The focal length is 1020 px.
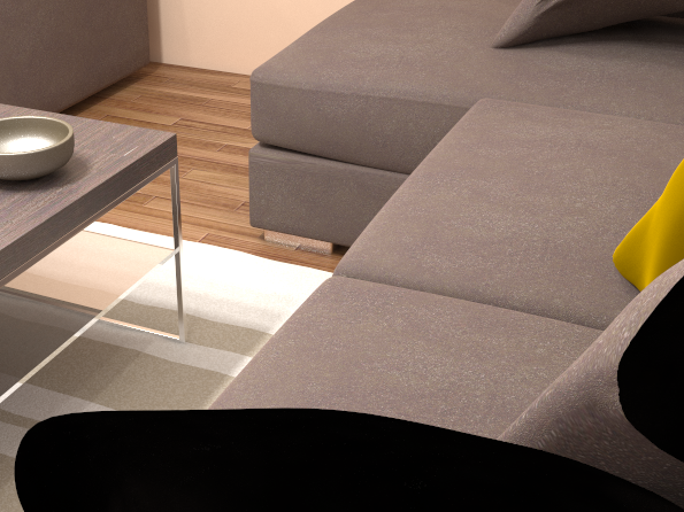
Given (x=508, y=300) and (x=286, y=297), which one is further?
(x=286, y=297)

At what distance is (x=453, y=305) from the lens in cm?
164

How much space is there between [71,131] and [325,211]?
997mm

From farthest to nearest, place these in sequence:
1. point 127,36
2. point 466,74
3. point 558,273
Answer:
point 127,36 > point 466,74 > point 558,273

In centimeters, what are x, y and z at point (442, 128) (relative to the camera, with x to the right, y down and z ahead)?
(25, -33, 266)

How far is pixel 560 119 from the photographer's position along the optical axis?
2.41 meters

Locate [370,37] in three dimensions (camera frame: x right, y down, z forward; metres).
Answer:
(0.08, -0.62, 2.95)

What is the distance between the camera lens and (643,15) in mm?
2841

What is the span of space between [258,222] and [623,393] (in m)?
1.95

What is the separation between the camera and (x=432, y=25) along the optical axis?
9.88 ft

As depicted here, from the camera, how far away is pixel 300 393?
140cm

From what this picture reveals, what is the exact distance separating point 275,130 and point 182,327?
662mm

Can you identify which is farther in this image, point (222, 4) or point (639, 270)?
point (222, 4)

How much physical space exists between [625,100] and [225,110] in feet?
6.33

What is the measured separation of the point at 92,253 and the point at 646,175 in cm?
124

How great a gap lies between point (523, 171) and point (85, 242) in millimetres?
1048

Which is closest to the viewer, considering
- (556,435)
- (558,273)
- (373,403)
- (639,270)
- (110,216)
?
(556,435)

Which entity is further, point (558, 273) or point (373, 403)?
point (558, 273)

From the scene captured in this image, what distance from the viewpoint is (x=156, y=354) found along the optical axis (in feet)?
8.13

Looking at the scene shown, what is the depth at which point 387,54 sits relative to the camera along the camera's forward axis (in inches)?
111

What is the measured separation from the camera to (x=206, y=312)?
8.74ft

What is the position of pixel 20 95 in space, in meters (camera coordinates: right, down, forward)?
(-1.15, -0.57, 3.59)

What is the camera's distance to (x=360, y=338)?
154 centimetres
